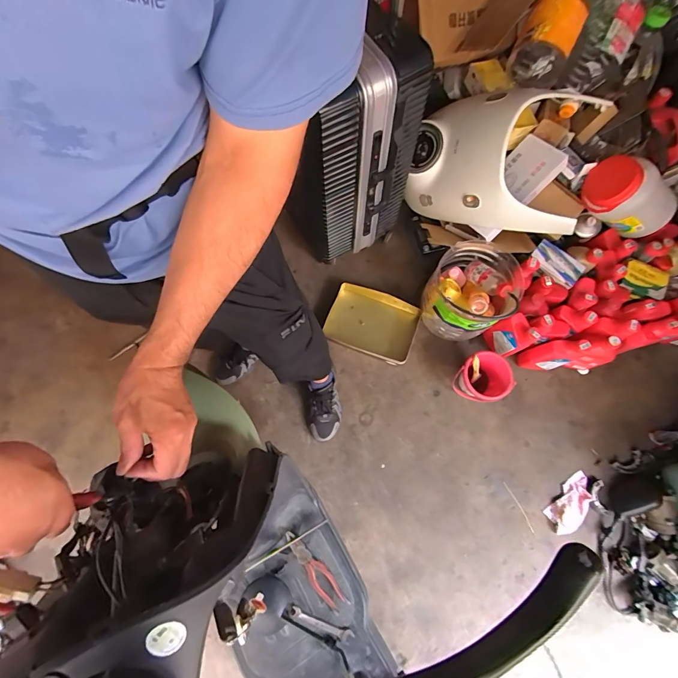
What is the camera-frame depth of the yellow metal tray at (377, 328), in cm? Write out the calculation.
Opposite edges: (331, 307), (414, 338)
Real size parallel to the image plane ≈ 31.0 cm
Size in pixels = sqrt((414 - 331)^2 + (338 - 307)^2) = 89 px
Focal length ≈ 360 px
Distance from the camera = focal length * real size / size in pixels = 360 * 31.0 / 89 = 125.4 cm
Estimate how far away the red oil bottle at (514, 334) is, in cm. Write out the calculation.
Opposite edges: (488, 348), (532, 327)
Real size parallel to the image plane ≈ 15.6 cm
Size in pixels = sqrt((532 - 488)^2 + (348 - 327)^2) = 49 px
Distance from the camera = focal length * real size / size in pixels = 360 * 15.6 / 49 = 114.6 cm
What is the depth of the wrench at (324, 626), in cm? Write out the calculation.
Opposite edges: (289, 609), (351, 634)
Real size parallel to the image plane ≈ 14.4 cm
Size in pixels = sqrt((351 - 289)^2 + (634 - 609)^2) = 67 px
Distance from the camera = focal length * real size / size in pixels = 360 * 14.4 / 67 = 77.4 cm
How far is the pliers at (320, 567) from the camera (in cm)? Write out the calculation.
Opposite edges: (286, 532), (338, 608)
Real size parallel to the image plane ≈ 20.7 cm
Size in pixels = sqrt((338 - 286)^2 + (608 - 532)^2) = 92 px
Distance from the camera = focal length * real size / size in pixels = 360 * 20.7 / 92 = 81.0 cm
